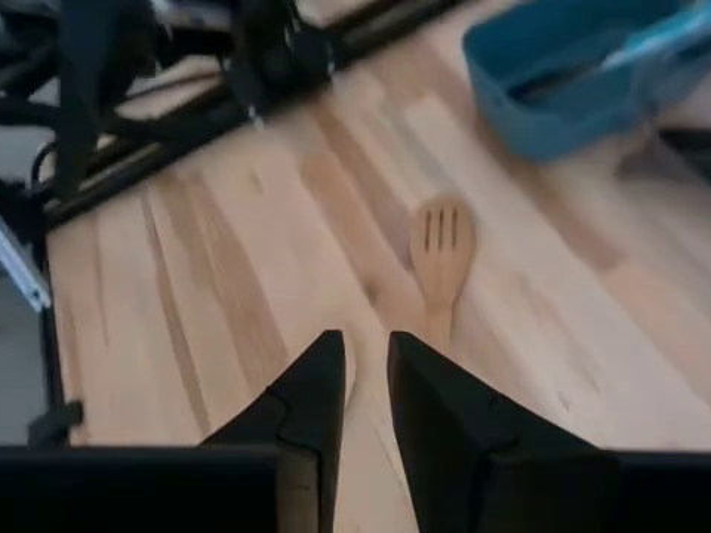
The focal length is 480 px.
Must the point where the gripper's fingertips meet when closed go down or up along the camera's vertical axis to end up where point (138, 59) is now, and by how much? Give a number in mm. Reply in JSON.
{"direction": "up", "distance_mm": 108}

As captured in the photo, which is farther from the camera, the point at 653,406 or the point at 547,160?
the point at 547,160

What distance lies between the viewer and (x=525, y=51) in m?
0.501

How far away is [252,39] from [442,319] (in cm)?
37.4

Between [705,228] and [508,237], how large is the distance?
15.2 centimetres

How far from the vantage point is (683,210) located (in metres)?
0.423

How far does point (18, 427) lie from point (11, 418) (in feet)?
0.170

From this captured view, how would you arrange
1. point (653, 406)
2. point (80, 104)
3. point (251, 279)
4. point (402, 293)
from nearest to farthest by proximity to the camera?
point (80, 104) < point (653, 406) < point (402, 293) < point (251, 279)

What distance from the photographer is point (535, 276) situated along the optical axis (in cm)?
42.5

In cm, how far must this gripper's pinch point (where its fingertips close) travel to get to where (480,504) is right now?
5.2

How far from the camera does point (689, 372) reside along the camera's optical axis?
366 millimetres

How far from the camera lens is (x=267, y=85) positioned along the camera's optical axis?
0.575 metres

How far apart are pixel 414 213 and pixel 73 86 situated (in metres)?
0.348

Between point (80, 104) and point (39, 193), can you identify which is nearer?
point (80, 104)

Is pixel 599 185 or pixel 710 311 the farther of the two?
pixel 599 185

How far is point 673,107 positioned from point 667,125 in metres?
0.032

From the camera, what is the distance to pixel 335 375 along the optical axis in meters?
0.081

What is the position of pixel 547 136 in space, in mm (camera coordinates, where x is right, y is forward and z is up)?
(167, 434, 114)

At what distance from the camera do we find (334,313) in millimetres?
449

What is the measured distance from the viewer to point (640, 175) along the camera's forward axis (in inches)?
17.02

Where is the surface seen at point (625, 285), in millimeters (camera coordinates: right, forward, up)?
(219, 405, -15)

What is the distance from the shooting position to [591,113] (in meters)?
0.429

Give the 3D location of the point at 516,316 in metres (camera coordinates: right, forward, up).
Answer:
(0.134, 0.412, -0.042)

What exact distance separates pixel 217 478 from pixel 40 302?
60.8cm

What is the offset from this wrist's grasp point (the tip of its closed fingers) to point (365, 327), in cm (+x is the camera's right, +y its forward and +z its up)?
(0.5, 32.6, -3.6)

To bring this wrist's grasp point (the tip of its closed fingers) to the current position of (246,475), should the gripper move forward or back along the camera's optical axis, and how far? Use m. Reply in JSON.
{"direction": "back", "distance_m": 0.075}

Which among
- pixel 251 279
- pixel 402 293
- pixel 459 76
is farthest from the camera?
pixel 459 76
